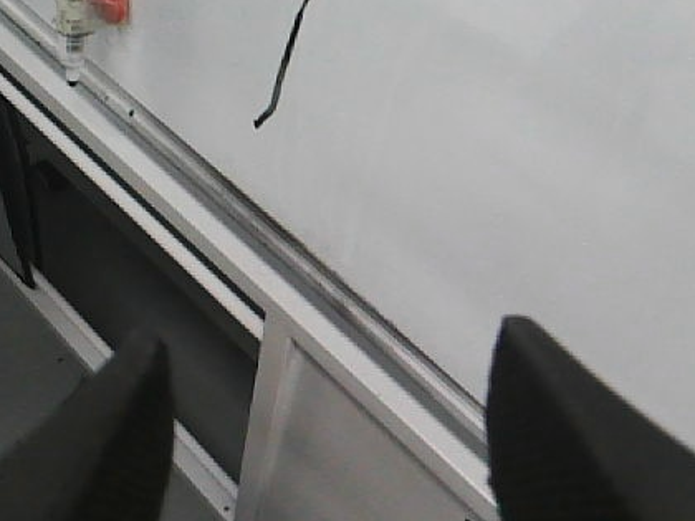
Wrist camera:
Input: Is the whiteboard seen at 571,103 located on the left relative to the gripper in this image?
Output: No.
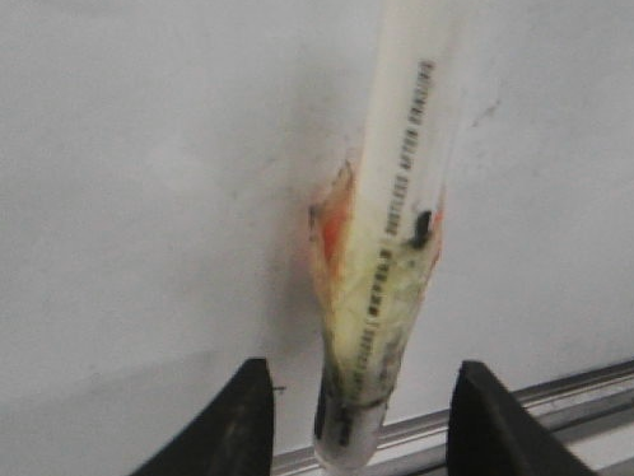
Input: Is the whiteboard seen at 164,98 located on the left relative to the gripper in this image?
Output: Yes.
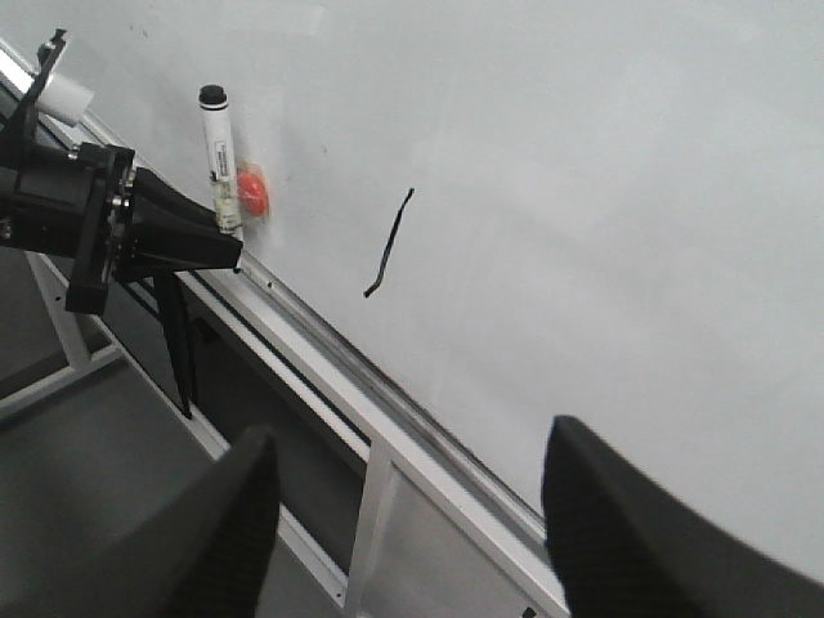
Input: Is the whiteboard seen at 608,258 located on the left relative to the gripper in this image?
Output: No.
